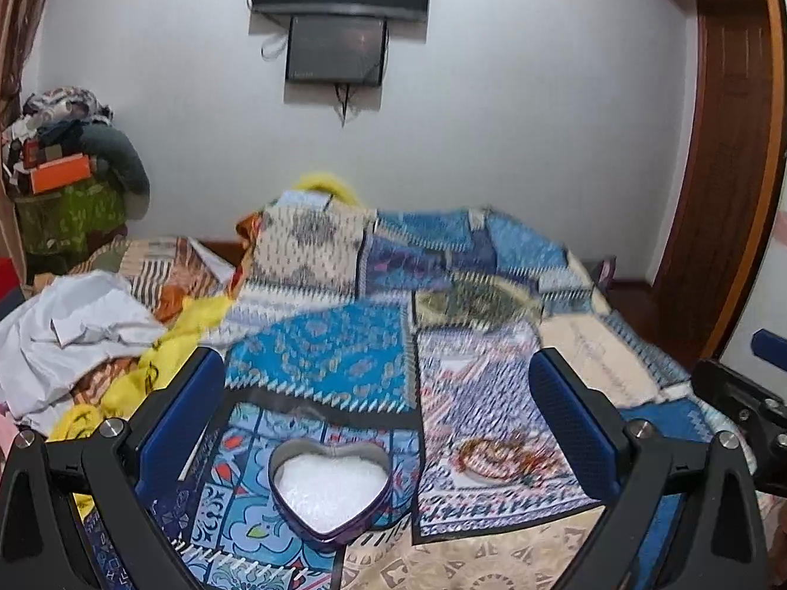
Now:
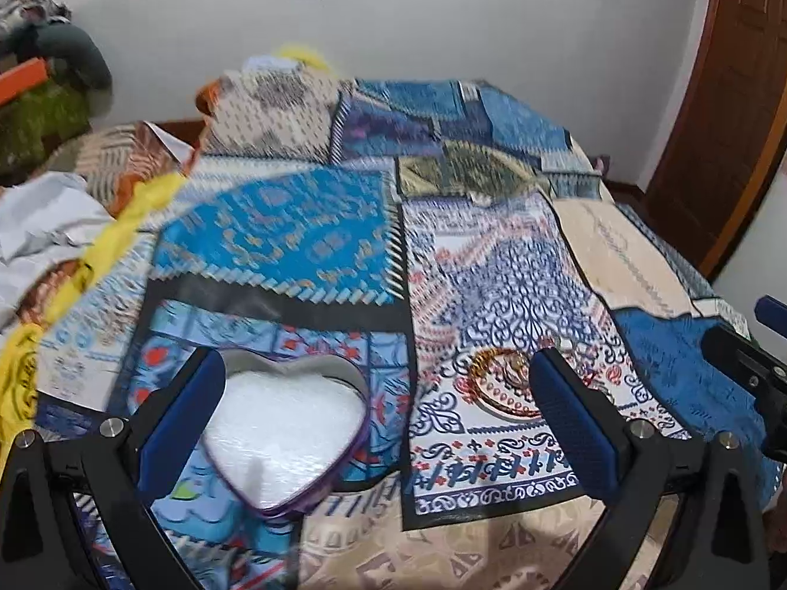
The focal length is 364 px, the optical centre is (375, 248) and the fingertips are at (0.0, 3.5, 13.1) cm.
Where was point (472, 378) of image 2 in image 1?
[461, 458]
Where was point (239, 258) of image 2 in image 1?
[294, 376]
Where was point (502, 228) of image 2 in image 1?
[493, 351]
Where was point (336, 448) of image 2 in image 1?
[369, 500]
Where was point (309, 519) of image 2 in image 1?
[349, 548]
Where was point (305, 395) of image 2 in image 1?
[346, 469]
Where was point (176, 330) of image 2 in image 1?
[248, 424]
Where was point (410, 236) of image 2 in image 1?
[423, 362]
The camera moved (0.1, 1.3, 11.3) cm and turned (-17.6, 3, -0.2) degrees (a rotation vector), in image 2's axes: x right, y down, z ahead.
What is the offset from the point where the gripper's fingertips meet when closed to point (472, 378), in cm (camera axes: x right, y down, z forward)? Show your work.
In image 1: (461, 458)
Lens distortion: too large to triangulate
Estimated depth ≈ 19.1 cm
Right of the camera ≈ 5.4 cm
Down from the camera ≈ 7.3 cm
Offset = (right, down, depth) − fingertips = (5.4, 7.3, 19.1) − (0.0, 3.5, 13.1) = (5.4, 3.8, 6.0) cm
Between the fingers? no
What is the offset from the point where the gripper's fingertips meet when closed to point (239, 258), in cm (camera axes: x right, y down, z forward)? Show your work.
In image 1: (294, 376)
Lens distortion: small
Without the rotation = (294, 376) rotated by (17.6, -3, 0.2) degrees = (279, 260)
Parallax in x = 279 − 239 = 40 px
Pixels from centre = 279 − 375 = -96 px
Depth = (focal length × move right − pixels from centre × move ahead) ÷ parallax = (364 × 0.1 − (-96) × 11.3) ÷ 40 = (36.4 − (-1084.8)) ÷ 40 = 1121.2 ÷ 40 = 28.0 cm
Right of the camera ≈ -11.1 cm
Down from the camera ≈ 0.8 cm
Offset = (right, down, depth) − fingertips = (-11.1, 0.8, 28.0) − (0.0, 3.5, 13.1) = (-11.1, -2.7, 14.9) cm
Between the fingers? no
